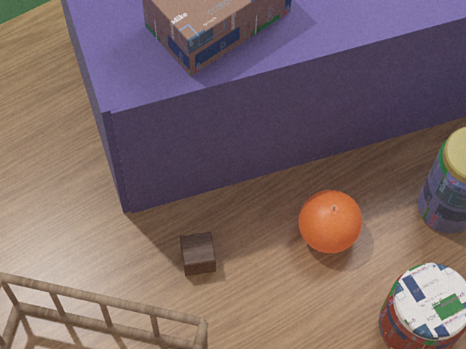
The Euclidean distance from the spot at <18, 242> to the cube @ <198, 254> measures 216 mm.
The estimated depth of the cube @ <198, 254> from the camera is 1043 mm.
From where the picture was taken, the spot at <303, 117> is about 1026 mm away.
